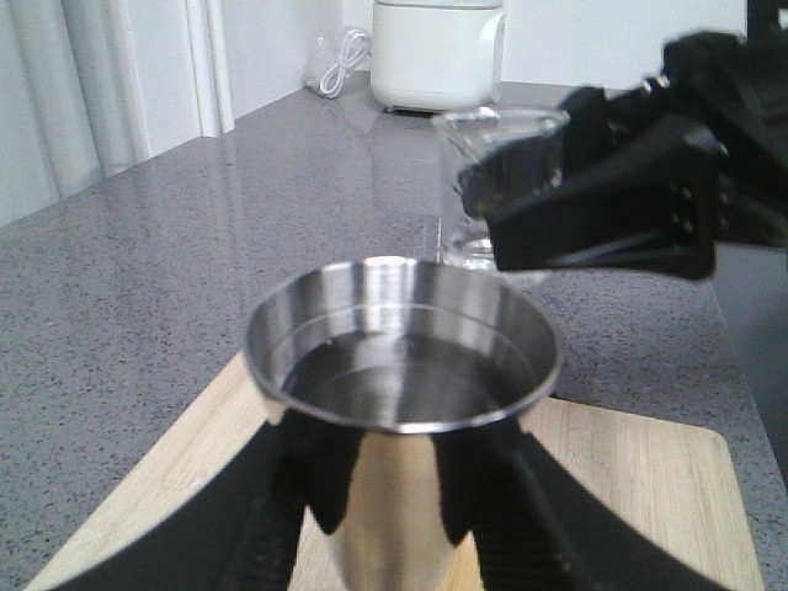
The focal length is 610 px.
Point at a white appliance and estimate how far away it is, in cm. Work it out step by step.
Location: (436, 48)
Endpoints: (372, 56), (501, 56)
Span in pixels = 501 - 372 = 129 px
Physical span ≈ 21.1 cm
Distance from the camera = focal length × physical span / span in pixels = 610 × 21.1 / 129 = 99.8 cm
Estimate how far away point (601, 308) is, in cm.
47.4
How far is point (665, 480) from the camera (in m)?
0.30
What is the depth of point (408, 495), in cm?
8.2
